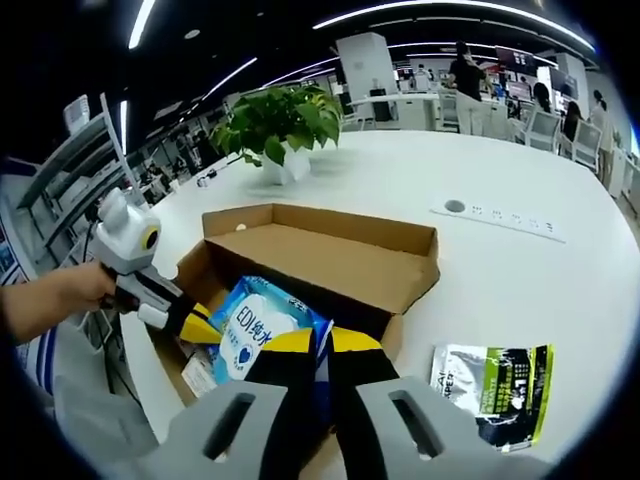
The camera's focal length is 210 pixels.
The estimated depth of point (x=379, y=378) from the camera is 0.061 m.
In this image, the depth of point (x=371, y=106) is roughly 3.832 m.
Ranking point (x=250, y=285) and point (x=175, y=126) by depth, the farther comes out as point (x=175, y=126).
